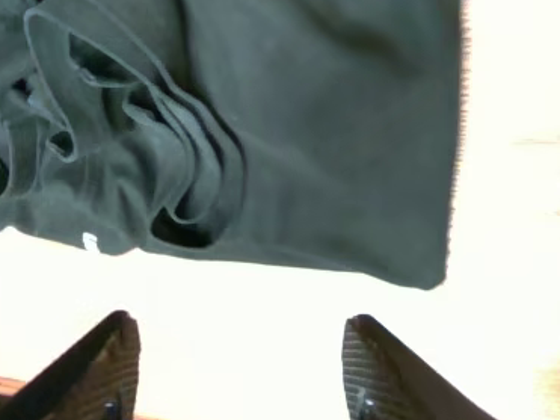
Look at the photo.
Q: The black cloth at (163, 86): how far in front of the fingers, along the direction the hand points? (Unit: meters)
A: Looks like 0.133 meters.
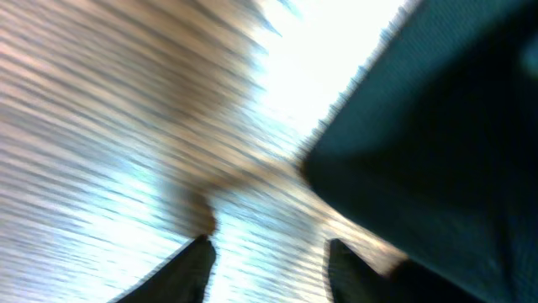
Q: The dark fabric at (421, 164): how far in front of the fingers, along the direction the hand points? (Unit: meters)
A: Looks like 0.022 meters.
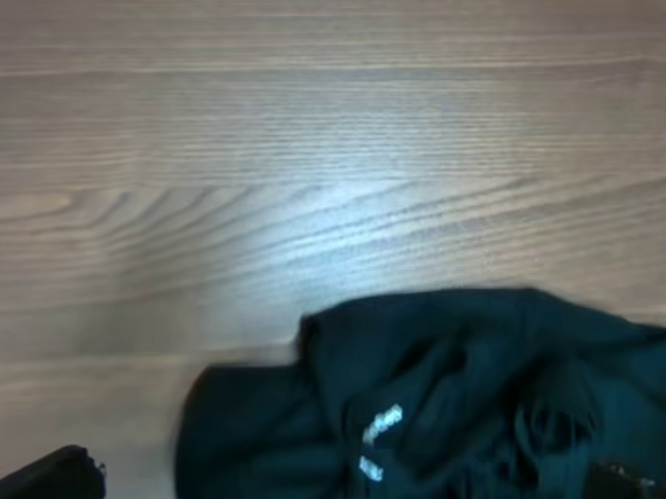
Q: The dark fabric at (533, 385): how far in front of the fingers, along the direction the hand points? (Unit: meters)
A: Looks like 0.253 meters.
